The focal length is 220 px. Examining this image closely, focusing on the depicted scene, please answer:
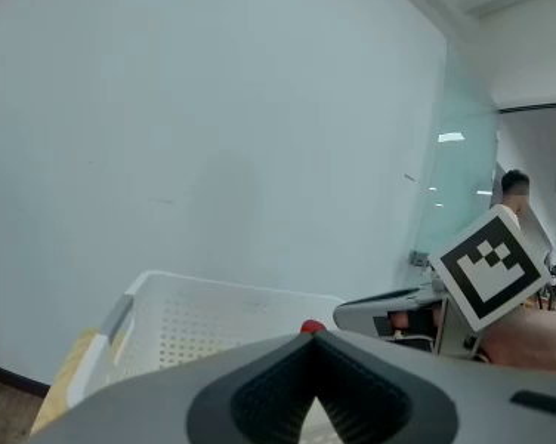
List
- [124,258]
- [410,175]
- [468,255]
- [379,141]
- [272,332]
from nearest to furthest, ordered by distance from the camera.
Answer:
[468,255] < [272,332] < [124,258] < [379,141] < [410,175]

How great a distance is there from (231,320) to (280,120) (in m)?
0.696

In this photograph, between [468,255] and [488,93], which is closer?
[468,255]

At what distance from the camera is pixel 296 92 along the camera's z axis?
79.0 centimetres

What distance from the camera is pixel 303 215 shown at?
880mm

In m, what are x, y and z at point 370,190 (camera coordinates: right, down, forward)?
(0.427, -0.150, 0.970)

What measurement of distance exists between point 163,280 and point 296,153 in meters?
0.663

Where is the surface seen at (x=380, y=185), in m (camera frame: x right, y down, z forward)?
(0.490, -0.177, 0.988)

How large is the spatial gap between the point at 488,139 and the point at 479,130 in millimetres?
166

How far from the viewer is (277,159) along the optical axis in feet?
2.657

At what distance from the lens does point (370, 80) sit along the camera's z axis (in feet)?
2.901

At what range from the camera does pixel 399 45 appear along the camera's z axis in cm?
90.9

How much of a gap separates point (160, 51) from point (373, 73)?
2.969ft

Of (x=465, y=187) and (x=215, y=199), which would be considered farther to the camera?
(x=465, y=187)

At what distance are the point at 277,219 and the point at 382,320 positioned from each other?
2.278 feet

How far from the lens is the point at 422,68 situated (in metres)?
0.982

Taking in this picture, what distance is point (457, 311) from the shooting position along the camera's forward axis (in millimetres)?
118

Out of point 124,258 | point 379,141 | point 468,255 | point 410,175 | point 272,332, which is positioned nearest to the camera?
point 468,255

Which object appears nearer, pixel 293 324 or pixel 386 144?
pixel 293 324

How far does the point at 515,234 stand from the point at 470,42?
2.255 m

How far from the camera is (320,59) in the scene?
0.796 meters

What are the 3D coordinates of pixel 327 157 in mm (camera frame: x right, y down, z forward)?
(199, -266, 876)

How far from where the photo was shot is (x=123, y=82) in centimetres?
60.3
